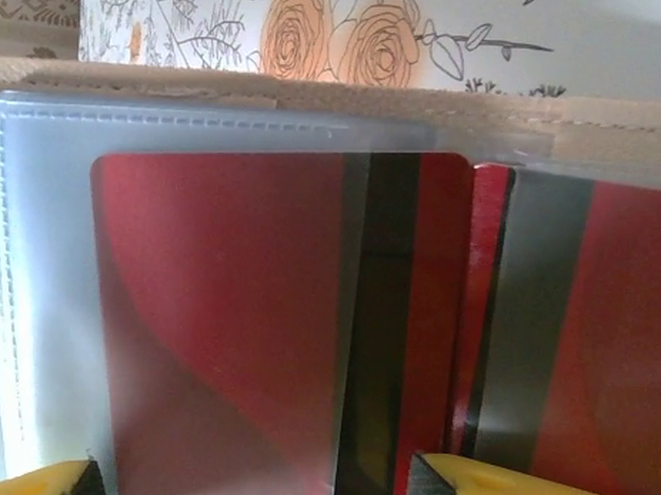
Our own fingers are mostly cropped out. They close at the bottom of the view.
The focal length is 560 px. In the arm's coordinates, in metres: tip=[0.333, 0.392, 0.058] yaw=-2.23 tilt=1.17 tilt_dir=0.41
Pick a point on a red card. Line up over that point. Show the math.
Red card: at (220, 357)
Where the gripper would land: (259, 482)
Offset right in the image ≈ 0.007 m (as if seen from straight overhead; perspective puts the point's pixel left of the landing spot)
Offset up in the image ≈ 0.023 m
Image right, in the arm's axes = (cos(yaw), sin(yaw)) = (cos(-2.23), sin(-2.23)) = (-0.612, -0.790)
Image up, in the arm's axes = (-sin(yaw), cos(yaw)) = (0.790, -0.612)
Move = offset right · image right + offset up · image up = 0.007 · (-0.612, -0.790) + 0.023 · (0.790, -0.612) = (0.014, -0.020) m
Target = tip + move = (0.333, 0.392) + (0.014, -0.020) = (0.347, 0.372) m
Distance to move = √(0.014² + (-0.020)²) = 0.024 m
Lined up before the move (within 0.02 m)? 0.024 ≥ 0.02, so no
